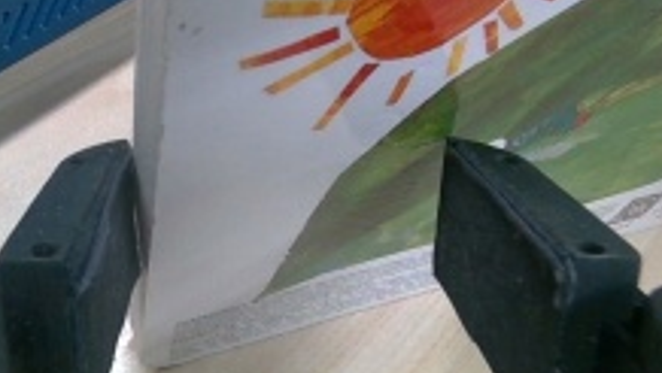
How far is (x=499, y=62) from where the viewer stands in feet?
0.310

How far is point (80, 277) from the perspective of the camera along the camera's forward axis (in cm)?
6.8

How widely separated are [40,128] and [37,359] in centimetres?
12.0

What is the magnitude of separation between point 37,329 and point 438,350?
0.389 feet

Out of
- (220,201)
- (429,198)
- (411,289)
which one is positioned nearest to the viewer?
(220,201)

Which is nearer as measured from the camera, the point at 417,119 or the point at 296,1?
the point at 296,1

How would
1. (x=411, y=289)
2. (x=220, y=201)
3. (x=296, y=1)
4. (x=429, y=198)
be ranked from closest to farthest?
(x=296, y=1)
(x=220, y=201)
(x=429, y=198)
(x=411, y=289)

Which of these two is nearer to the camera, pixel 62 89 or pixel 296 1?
pixel 296 1

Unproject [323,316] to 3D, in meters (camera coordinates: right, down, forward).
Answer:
(-0.003, 0.031, 0.162)

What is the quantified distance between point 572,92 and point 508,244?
0.037 m

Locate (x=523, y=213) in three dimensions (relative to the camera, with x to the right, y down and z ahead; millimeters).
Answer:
(23, 3, 84)

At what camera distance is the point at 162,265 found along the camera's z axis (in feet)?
0.316

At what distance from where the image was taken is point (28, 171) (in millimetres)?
164

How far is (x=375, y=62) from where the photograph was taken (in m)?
0.083

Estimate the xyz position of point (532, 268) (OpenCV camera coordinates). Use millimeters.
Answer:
(23, 9, 81)

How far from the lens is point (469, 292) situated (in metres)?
0.098

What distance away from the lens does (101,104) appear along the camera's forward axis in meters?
0.183

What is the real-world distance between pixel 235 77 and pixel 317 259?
0.057m

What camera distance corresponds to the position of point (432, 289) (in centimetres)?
17.7

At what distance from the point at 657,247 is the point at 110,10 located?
18.1 cm

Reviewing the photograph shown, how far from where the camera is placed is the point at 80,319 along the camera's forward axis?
68 millimetres

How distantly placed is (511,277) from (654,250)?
141 mm
